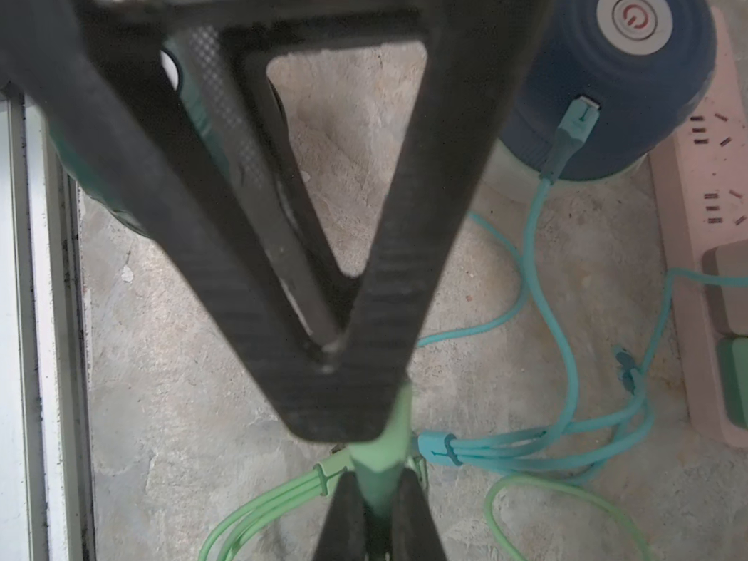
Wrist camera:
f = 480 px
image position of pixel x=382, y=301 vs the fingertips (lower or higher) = higher
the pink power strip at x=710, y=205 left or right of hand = right
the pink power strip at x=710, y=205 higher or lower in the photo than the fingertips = higher
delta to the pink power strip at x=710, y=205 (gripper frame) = 185 mm right, 24 mm down, 179 mm forward
